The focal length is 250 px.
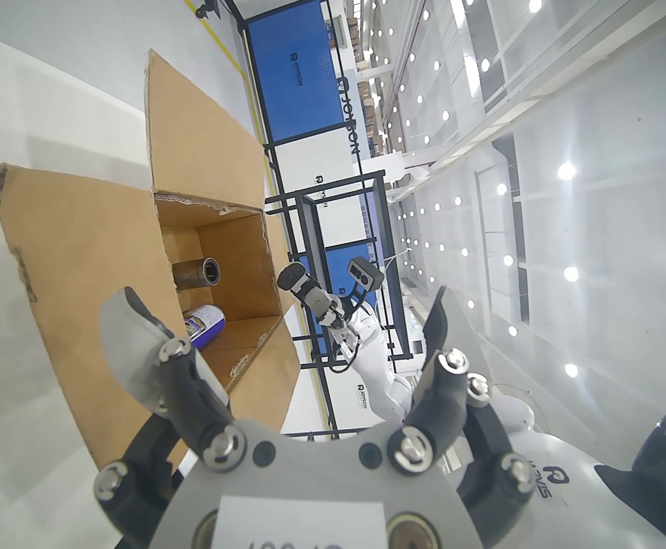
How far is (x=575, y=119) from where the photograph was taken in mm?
2937

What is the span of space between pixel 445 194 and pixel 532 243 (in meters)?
2.11

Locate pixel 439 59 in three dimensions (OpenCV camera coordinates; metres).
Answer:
(2.135, -3.864, 4.117)

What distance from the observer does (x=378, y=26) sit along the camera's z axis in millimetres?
4460

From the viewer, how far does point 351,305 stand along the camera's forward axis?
0.50 meters

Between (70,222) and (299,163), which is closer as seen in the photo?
(70,222)

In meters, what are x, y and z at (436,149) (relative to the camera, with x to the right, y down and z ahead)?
(2.310, -2.527, 4.749)

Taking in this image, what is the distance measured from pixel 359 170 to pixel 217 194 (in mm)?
3073

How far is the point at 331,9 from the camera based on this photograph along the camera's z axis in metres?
2.79

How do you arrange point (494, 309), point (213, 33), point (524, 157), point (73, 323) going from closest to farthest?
point (73, 323) < point (213, 33) < point (524, 157) < point (494, 309)

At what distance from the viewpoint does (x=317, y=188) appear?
3.286 feet

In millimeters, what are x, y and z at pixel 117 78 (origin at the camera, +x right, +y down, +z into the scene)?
(-972, -970, 1103)

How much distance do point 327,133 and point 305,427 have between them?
346.8cm

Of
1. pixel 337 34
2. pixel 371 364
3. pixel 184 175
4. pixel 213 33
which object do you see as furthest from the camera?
pixel 337 34

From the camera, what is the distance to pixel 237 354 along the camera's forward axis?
0.39 metres

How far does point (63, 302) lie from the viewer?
0.414 feet

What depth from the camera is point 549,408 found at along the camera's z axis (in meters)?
4.00

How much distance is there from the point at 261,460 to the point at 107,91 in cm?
164.4

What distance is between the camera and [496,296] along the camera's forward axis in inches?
187.02

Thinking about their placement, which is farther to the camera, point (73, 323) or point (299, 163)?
point (299, 163)

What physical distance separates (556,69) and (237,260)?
4602 mm

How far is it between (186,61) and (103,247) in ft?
7.70

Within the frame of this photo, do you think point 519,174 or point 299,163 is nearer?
point 299,163
